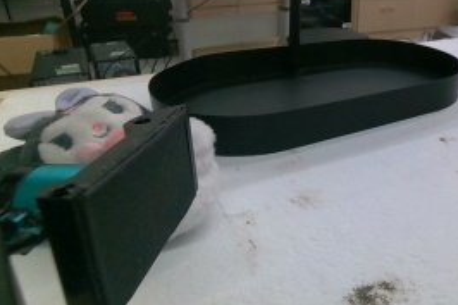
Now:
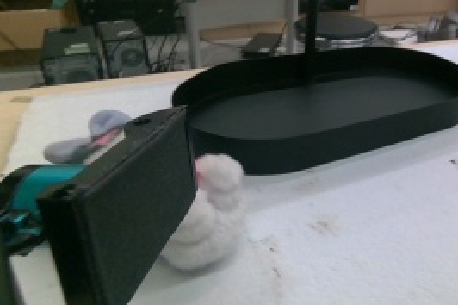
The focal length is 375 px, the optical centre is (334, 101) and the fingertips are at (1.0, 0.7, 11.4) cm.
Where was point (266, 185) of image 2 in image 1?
[245, 165]
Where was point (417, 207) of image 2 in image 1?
[405, 181]
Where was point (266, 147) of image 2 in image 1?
[245, 125]
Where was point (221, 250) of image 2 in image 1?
[192, 224]
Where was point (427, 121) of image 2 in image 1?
[416, 104]
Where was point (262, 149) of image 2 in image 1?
[241, 127]
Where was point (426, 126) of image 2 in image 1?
[414, 109]
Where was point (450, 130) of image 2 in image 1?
[439, 112]
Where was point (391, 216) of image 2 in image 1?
[377, 189]
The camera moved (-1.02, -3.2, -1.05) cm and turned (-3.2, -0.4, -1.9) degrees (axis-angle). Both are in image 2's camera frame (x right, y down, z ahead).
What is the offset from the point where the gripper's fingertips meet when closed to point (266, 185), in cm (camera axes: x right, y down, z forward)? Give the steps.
Match in image 1: (245, 165)
Lens distortion: small
Without the rotation = (245, 165) rotated by (3.2, 0.4, 1.9) degrees = (247, 141)
Shift in y = 141 - 185 = -44 px
Pixels from centre = 141 - 101 = 40 px
Depth = (focal length * move down - pixels from centre * move ahead) / shift = (375 * (-3.2) - 40 * (-1.05)) / (-44) = (-1200 - (-42)) / (-44) = -1158 / (-44) = 26.3 cm
Right of the camera = (x - centre x) * depth / focal length = (266 - 334) * 26.3 / 375 = -4.8 cm
Down from the camera = (y - centre y) * depth / focal length = (185 - 101) * 26.3 / 375 = 5.9 cm
Offset = (right, down, depth) - fingertips = (-4.8, 5.9, 26.3) - (1.0, 0.7, 11.4) = (-5.8, 5.2, 14.9) cm
Is that point where the fingertips would close? no
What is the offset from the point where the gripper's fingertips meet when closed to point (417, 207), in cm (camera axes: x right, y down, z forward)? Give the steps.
Match in image 1: (405, 181)
Lens distortion: small
Without the rotation = (405, 181) rotated by (3.2, 0.4, 1.9) degrees = (405, 162)
Shift in y = 162 - 207 = -45 px
Pixels from centre = 162 - 101 = 61 px
Depth = (focal length * move down - pixels from centre * move ahead) / shift = (375 * (-3.2) - 61 * (-1.05)) / (-45) = (-1200 - (-64.05)) / (-45) = -1135.95 / (-45) = 25.2 cm
Right of the camera = (x - centre x) * depth / focal length = (417 - 334) * 25.2 / 375 = 5.6 cm
Down from the camera = (y - centre y) * depth / focal length = (207 - 101) * 25.2 / 375 = 7.1 cm
Offset = (right, down, depth) - fingertips = (5.6, 7.1, 25.2) - (1.0, 0.7, 11.4) = (4.6, 6.4, 13.8) cm
Is that point where the fingertips would close? no
